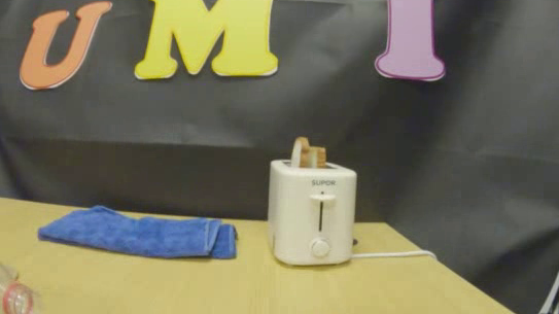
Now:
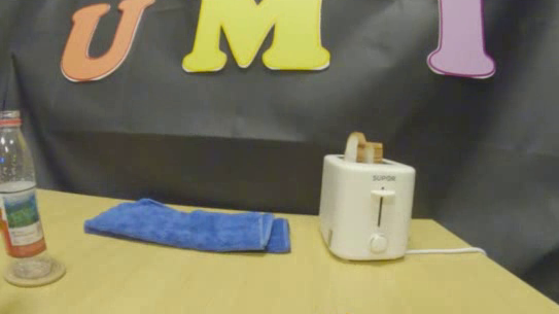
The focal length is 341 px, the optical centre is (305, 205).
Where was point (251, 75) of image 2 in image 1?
[201, 81]
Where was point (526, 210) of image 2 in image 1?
[479, 211]
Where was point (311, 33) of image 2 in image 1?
[260, 38]
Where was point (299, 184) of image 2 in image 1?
[247, 190]
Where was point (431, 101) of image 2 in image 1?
[379, 104]
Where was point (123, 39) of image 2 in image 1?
[79, 46]
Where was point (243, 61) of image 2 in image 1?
[193, 67]
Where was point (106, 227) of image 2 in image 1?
[58, 234]
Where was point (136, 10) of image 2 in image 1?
[93, 17]
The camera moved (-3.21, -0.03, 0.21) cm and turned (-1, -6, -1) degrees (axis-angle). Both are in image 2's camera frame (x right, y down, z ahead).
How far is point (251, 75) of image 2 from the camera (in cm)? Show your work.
In image 1: (201, 81)
Lens distortion: too large to triangulate
Estimated depth ≈ 65.7 cm
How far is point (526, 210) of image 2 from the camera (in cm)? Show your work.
In image 1: (479, 211)
Lens distortion: too large to triangulate
Estimated depth ≈ 61.8 cm
